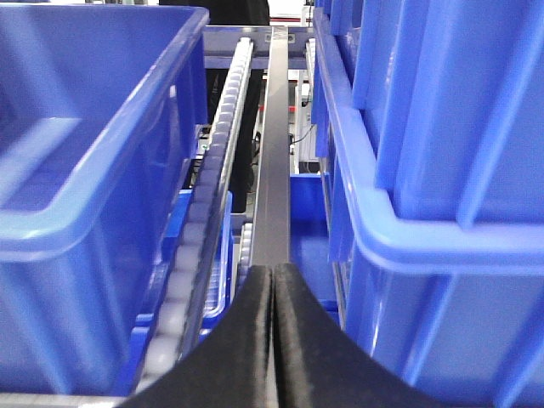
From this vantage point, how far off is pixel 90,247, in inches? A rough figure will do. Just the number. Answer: 9
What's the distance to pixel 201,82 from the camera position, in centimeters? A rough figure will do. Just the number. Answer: 56
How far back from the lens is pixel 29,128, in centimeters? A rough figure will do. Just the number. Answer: 62
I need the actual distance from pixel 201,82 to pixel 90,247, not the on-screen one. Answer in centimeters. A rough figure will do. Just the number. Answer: 37
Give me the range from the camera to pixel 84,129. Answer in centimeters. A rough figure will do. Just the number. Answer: 62
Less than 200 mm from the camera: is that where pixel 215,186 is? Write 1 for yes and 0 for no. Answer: 0
